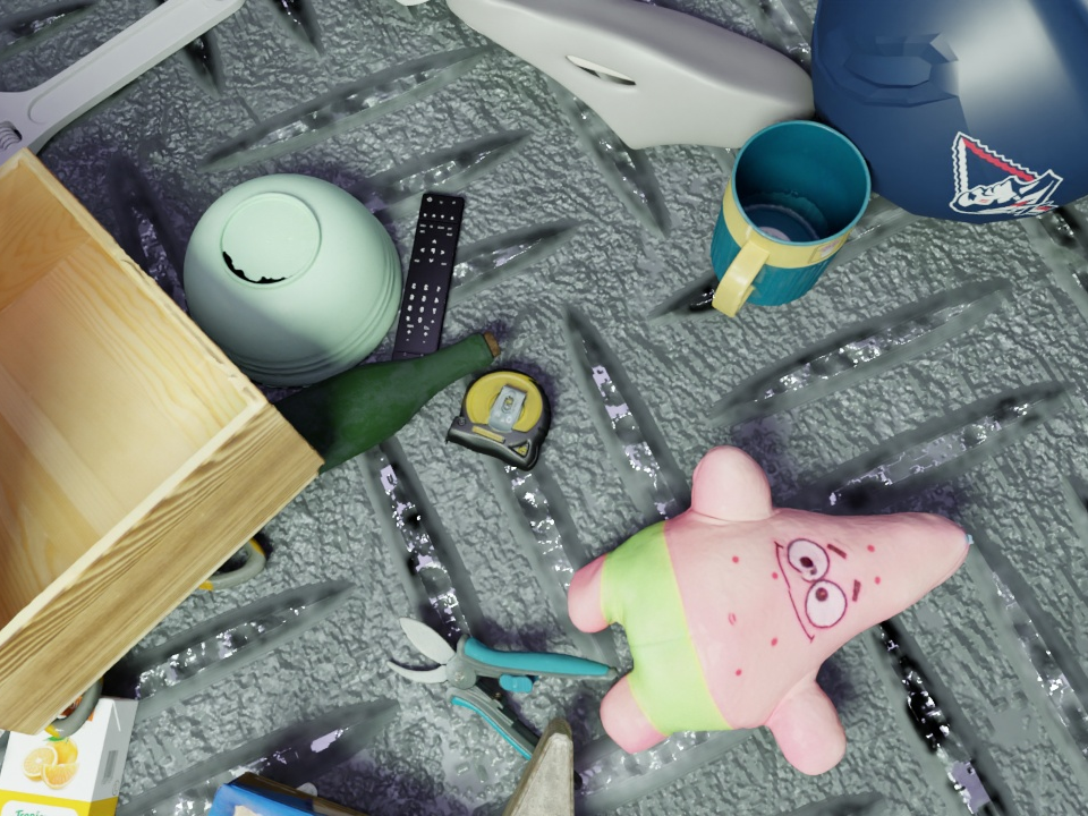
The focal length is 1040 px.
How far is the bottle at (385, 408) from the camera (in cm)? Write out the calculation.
Opposite edges: (301, 436), (496, 339)
Real size across the line of sight ≈ 14.1 cm
Size in pixels = √((496 - 301)² + (436 - 339)²) = 218 px
Depth = focal length · real size / size in pixels = 1040 · 14.1 / 218 = 67.3 cm
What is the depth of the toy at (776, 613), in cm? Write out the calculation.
Opposite edges: (606, 732), (964, 532)
Real size across the line of sight ≈ 23.9 cm
Size in pixels = √((964 - 606)² + (732 - 532)²) = 410 px
Depth = focal length · real size / size in pixels = 1040 · 23.9 / 410 = 60.6 cm
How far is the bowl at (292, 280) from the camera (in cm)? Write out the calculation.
Opposite edges: (183, 280), (402, 280)
Real size across the line of sight ≈ 14.6 cm
Size in pixels = 402 - 183 = 219 px
Depth = focal length · real size / size in pixels = 1040 · 14.6 / 219 = 69.3 cm
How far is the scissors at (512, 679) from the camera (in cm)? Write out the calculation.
Opposite edges: (400, 624), (614, 673)
Real size across the line of sight ≈ 13.3 cm
Size in pixels = √((614 - 400)² + (673 - 624)²) = 220 px
Depth = focal length · real size / size in pixels = 1040 · 13.3 / 220 = 62.9 cm
